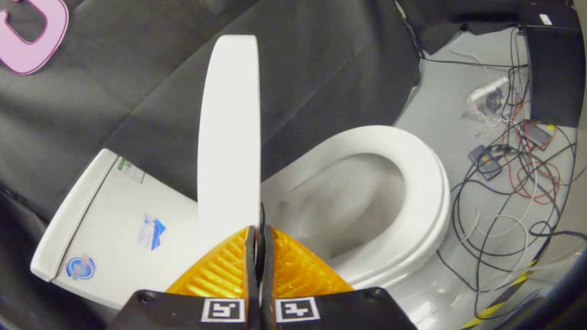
> Tell me how far into the scene the toilet seat at (426, 193) sits, measured from the camera. Roughly is fine.
0.32 m
> depth of pixel (414, 4)
Roughly is fine.
0.89 m
> How far does the tank at (116, 227) lie from the point of view of this shot? Roughly is fine.
0.35 m
> how far between the tank at (116, 227) and the toilet seat at (426, 193)
Roughly is fine.
0.50 m
> I'd like the distance from the camera to pixel (388, 261). Roughly is fine.
0.30 m
> Please identify which of pixel (351, 217) and pixel (308, 274) is nearest the camera.
Pixel (308, 274)
